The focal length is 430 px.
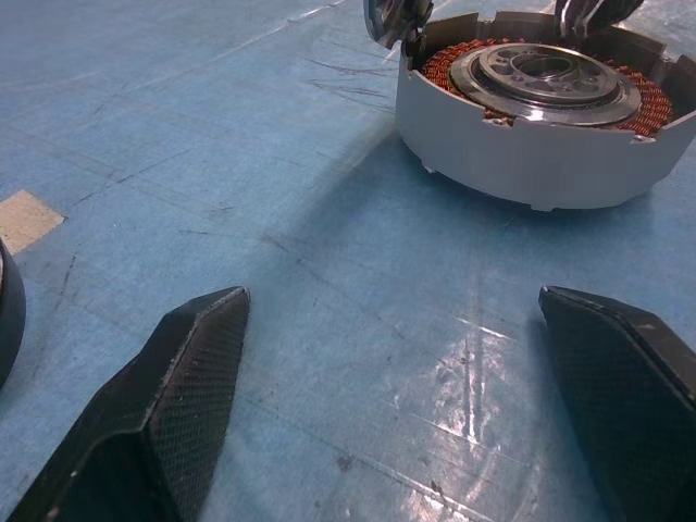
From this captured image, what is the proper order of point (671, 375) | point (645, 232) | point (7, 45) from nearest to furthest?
point (671, 375) → point (645, 232) → point (7, 45)

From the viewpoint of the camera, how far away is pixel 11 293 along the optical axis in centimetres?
9.5

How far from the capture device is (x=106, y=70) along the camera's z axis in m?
0.203

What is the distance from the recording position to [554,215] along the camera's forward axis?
0.134m

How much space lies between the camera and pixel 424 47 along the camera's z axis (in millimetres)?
148

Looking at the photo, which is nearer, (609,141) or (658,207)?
(609,141)

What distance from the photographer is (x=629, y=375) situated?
7.0 centimetres

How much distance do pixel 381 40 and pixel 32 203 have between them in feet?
0.390

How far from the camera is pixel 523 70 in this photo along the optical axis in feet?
0.443

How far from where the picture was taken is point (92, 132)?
163 millimetres

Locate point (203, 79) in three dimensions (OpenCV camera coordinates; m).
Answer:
(-0.067, -0.085, 0.196)

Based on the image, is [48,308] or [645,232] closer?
[48,308]

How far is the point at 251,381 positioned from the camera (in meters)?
0.094

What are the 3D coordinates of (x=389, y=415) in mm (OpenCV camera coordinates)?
(9, 33, 90)

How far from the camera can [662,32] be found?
0.255m

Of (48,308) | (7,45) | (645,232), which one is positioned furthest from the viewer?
(7,45)

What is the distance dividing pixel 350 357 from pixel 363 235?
41 mm

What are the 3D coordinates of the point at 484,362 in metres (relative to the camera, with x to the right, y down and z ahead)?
(0.032, 0.023, 0.099)

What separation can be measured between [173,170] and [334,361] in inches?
3.65

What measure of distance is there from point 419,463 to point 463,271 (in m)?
0.053

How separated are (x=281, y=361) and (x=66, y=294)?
0.198 ft

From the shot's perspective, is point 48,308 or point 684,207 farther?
point 684,207

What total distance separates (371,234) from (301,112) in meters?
0.078
